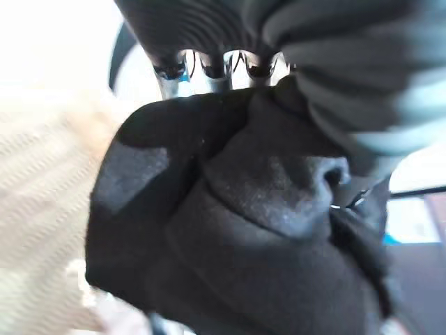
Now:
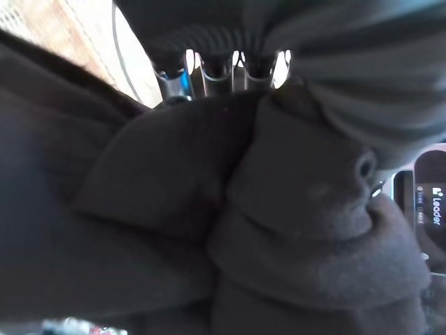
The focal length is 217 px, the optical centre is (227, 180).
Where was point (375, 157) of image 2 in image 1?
on the gripper
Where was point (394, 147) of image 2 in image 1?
on the gripper
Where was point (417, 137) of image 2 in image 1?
on the gripper
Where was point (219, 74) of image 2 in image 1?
on the gripper
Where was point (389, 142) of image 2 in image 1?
on the gripper
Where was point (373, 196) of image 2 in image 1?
on the gripper
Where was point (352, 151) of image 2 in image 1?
on the gripper
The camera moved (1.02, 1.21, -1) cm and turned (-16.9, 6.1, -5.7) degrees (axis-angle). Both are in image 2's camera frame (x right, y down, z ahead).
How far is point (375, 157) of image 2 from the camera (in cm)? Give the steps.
In image 1: it moves with the camera, so can't triangulate
Depth ≈ 6.8 cm
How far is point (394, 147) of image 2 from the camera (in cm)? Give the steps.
In image 1: it moves with the camera, so can't triangulate
Depth ≈ 6.4 cm
